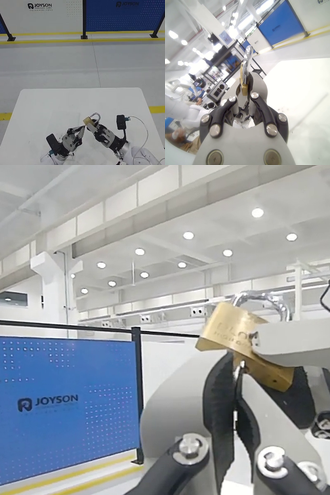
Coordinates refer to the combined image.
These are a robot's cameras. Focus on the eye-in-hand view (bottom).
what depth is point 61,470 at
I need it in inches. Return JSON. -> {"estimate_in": 89.5}
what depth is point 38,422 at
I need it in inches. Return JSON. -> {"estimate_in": 87.1}
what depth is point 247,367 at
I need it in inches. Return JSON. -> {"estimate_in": 5.2}
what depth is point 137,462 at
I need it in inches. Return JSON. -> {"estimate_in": 104.0}
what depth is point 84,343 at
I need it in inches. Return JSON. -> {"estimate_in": 98.3}
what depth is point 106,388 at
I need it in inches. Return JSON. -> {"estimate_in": 101.2}
